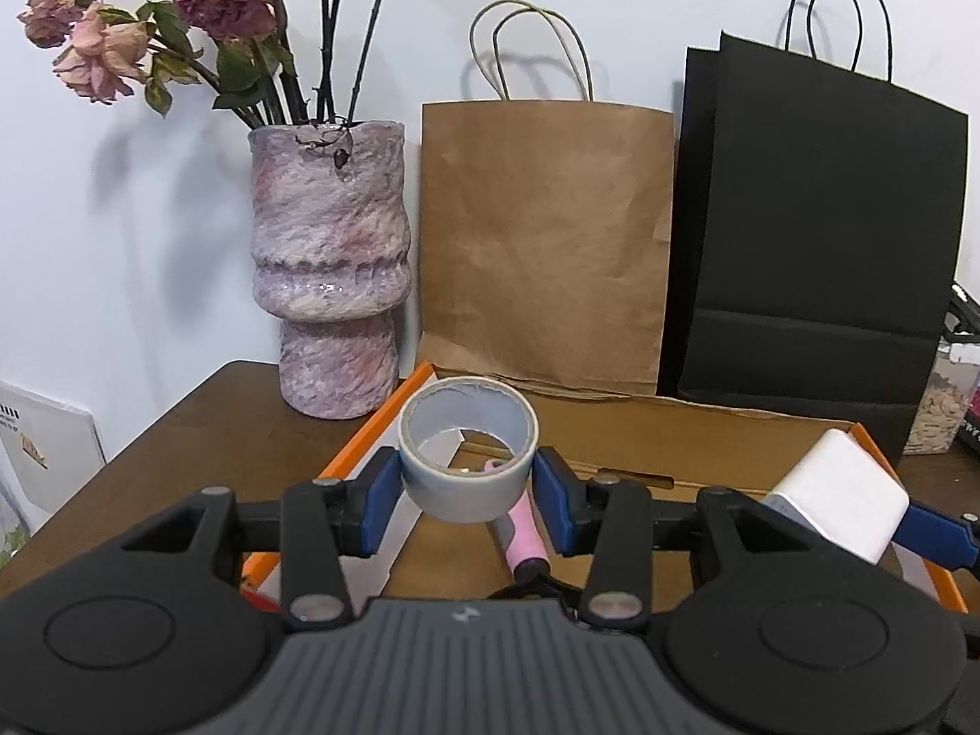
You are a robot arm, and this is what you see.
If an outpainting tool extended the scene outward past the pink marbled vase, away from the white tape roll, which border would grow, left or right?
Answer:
left
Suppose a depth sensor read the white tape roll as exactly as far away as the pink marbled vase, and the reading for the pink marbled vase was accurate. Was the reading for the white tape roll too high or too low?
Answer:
too high
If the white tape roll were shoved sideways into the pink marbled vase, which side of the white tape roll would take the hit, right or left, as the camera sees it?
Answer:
left
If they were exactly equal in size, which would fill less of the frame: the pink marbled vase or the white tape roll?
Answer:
the pink marbled vase
